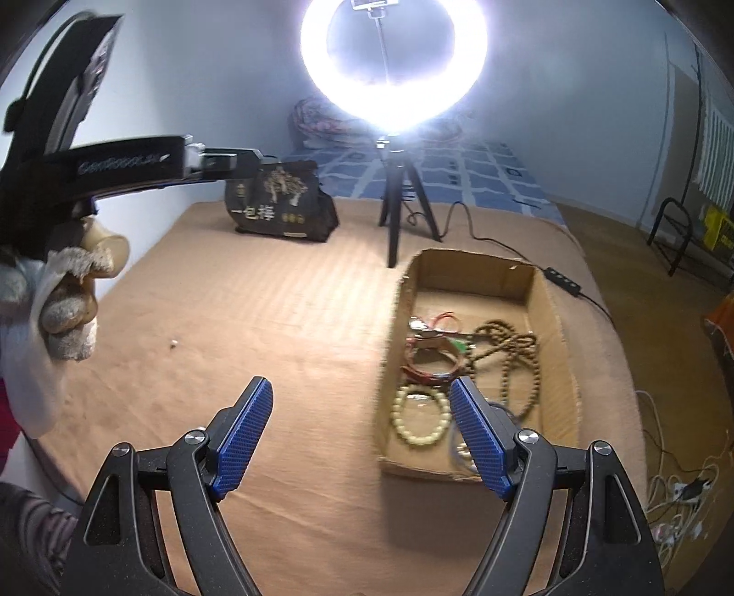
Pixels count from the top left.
If I'm looking through this camera, how far away is the spot at (399, 531)? No need to be exact.
Answer: About 18 cm.
Compute the depth of the spot at (396, 212) in camera coordinates. No need to be exact.
Answer: About 41 cm.
how far away is the spot at (557, 286) from the spot at (158, 216)
No need to be exact.
Answer: About 89 cm.
